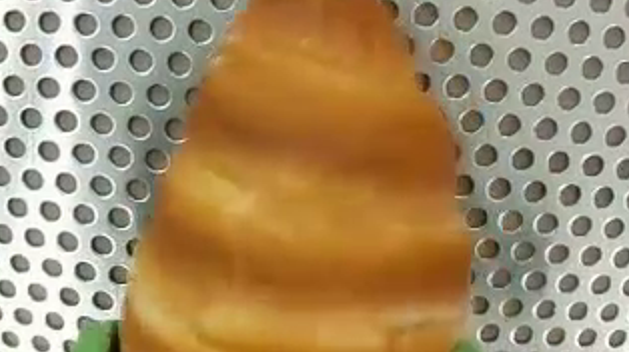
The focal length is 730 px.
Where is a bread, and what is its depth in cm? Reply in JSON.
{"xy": [293, 319], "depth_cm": 10.5}
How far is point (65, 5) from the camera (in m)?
0.15
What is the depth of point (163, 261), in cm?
11.3
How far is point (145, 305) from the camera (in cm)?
11.4
